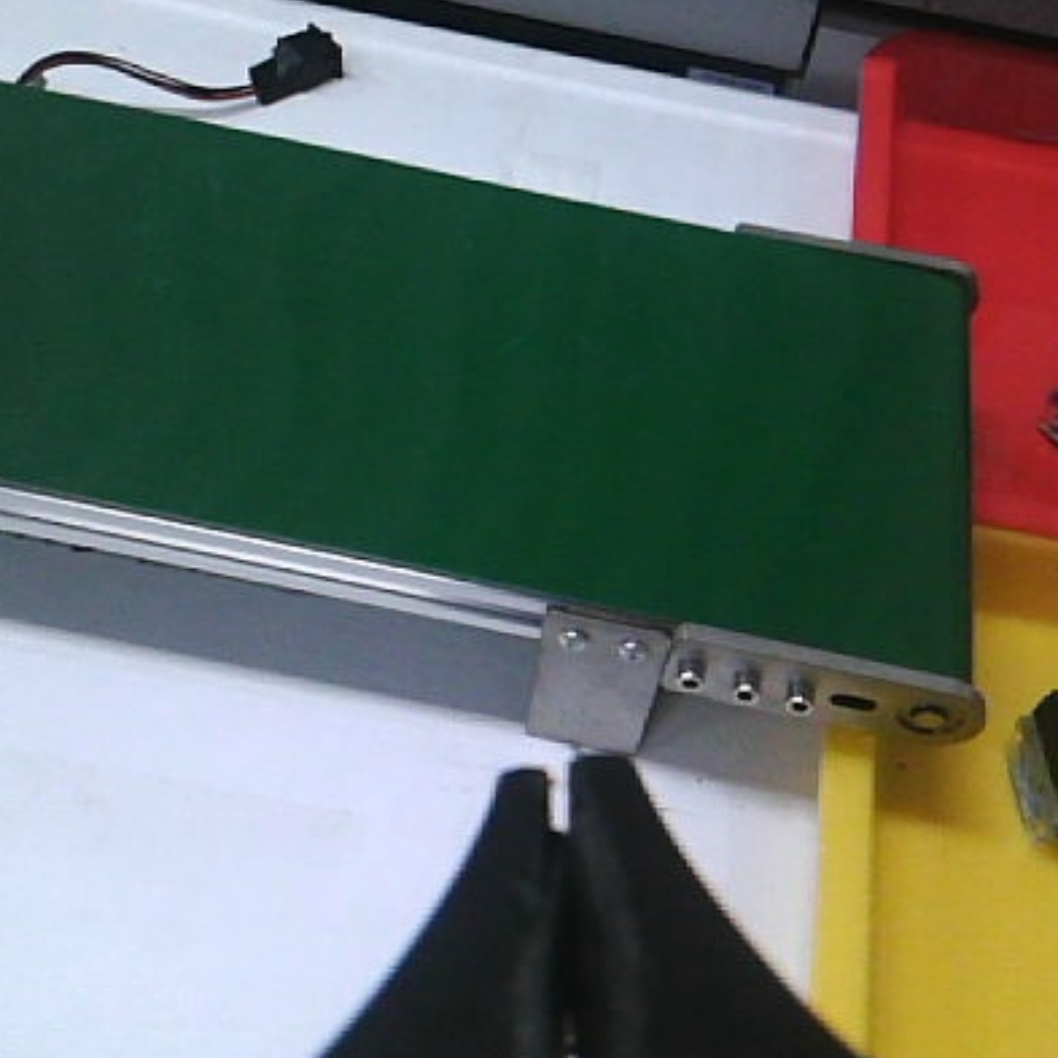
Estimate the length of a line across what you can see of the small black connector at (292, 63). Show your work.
Real size: about 3.8 cm
Endpoints: (252, 81), (336, 45)
Apparent size = sqrt((336 - 252)^2 + (81 - 45)^2) = 91 px
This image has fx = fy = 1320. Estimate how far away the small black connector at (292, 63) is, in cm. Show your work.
Depth = focal length * real size / apparent size = 1320 * 3.8 / 91 = 55.1 cm
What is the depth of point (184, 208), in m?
0.402
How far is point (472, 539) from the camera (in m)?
0.344
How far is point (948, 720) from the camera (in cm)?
33.9
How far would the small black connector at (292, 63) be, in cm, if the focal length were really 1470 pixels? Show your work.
Depth = focal length * real size / apparent size = 1470 * 3.8 / 91 = 61.4 cm
